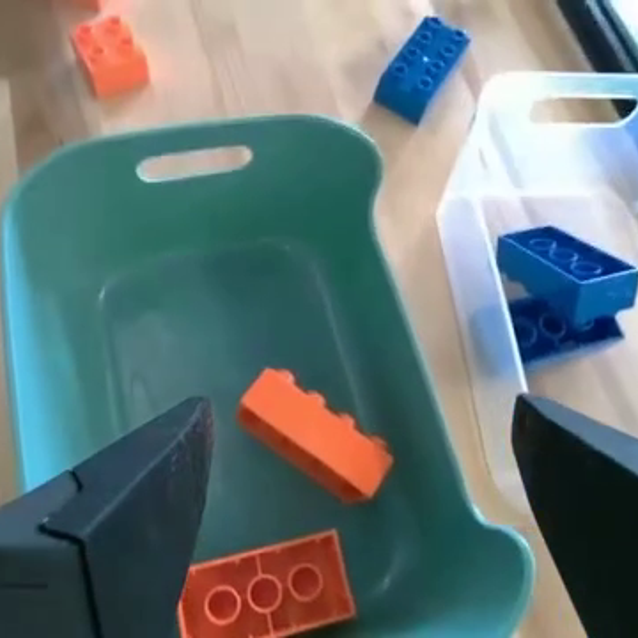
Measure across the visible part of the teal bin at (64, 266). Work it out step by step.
Actual size: about 14.7 cm
Edges: (15, 414), (425, 372)
Size in pixels = sqrt((425 - 15)^2 + (414 - 372)^2) = 412 px
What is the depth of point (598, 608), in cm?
8.0
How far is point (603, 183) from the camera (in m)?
0.347
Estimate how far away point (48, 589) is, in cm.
5.4
